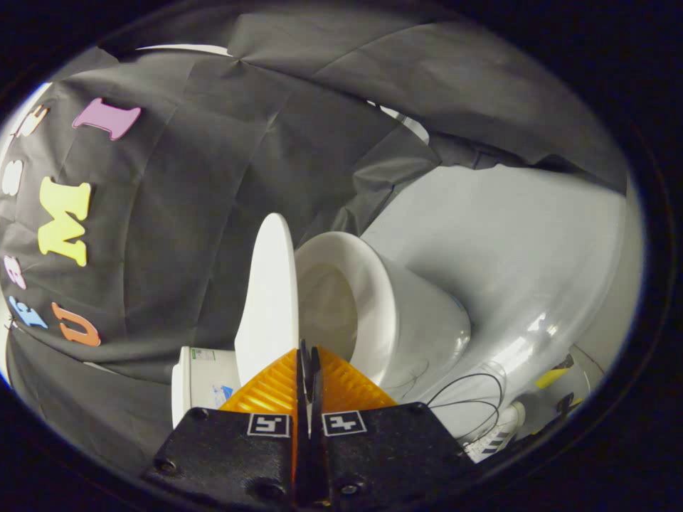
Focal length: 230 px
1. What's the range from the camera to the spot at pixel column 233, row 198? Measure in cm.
82.5 cm
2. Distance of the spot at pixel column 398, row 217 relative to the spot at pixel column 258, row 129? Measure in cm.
69.3 cm
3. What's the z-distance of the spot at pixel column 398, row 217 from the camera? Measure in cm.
92.7 cm
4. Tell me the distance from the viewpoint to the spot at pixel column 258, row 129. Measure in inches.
28.0 in
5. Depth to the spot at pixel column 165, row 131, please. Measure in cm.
52.4 cm
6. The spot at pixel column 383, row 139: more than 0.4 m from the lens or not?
yep
